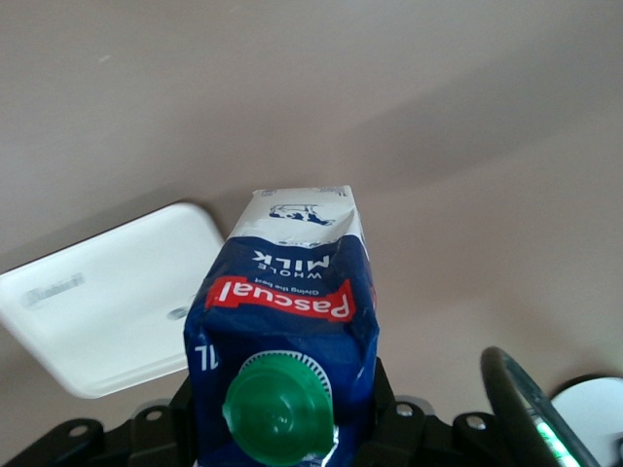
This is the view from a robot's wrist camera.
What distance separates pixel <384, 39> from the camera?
About 369mm.
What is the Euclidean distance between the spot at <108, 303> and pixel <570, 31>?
About 605mm.
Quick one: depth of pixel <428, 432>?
About 108mm.
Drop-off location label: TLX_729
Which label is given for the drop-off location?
The drop-off location label is TLX_729.
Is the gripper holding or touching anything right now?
It appears to be holding a blue and white Pascual whole milk carton with a green cap.
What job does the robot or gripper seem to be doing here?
It seems to be picking up or moving a carton of milk.
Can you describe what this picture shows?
An upside-down-looking blue and white milk carton with a green cap sits in front of black gripper parts, with a white rounded rectangular object to the left and a plain greyish surface behind.
